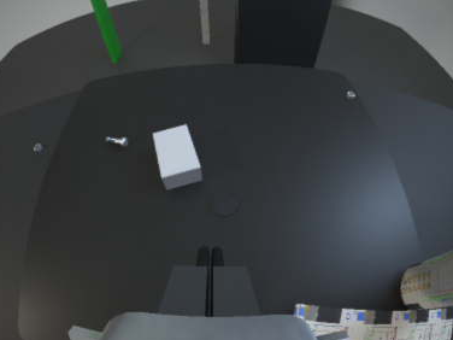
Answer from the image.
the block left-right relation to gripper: left
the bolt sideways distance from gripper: 11.9 cm left
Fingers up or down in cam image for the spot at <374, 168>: up
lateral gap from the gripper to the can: 20.9 cm right
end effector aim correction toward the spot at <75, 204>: 15.9 cm left and 1.9 cm up
